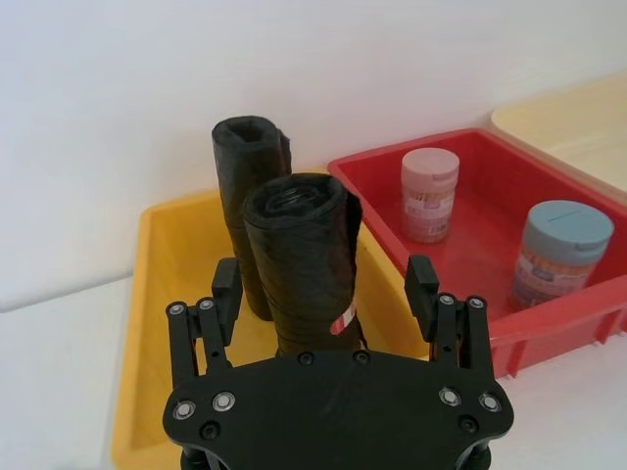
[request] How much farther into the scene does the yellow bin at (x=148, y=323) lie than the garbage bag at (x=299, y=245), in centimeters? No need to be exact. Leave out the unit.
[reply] 10
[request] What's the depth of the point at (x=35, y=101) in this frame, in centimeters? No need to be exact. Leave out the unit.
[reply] 28
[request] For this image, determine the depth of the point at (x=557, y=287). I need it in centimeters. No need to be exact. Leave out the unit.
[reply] 28
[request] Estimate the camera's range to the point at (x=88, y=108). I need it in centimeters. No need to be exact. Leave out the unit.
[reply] 29
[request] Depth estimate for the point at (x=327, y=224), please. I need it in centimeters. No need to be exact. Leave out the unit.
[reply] 17
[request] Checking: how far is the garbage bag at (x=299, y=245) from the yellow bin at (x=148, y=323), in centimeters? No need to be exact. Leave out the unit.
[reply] 15
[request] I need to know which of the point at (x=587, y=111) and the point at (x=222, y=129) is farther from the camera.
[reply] point at (x=587, y=111)
